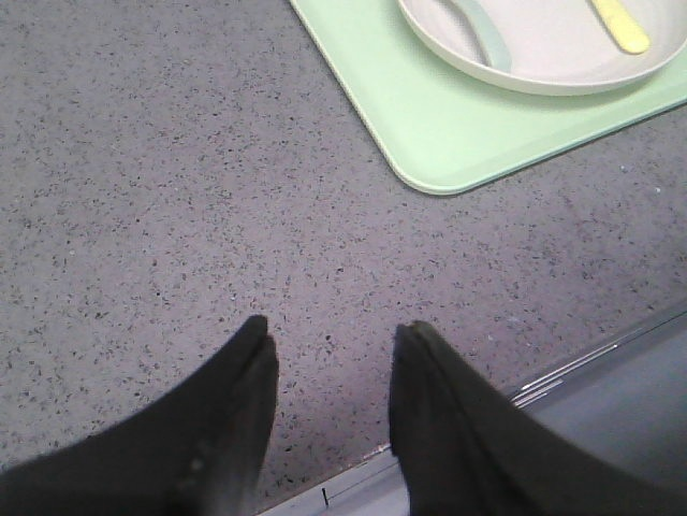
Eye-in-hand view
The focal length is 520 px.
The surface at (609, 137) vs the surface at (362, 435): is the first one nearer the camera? nope
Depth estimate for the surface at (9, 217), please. It's 32.2 cm away.
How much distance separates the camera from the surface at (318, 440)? About 26.0 cm.
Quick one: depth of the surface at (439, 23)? It's roughly 39.6 cm from the lens.
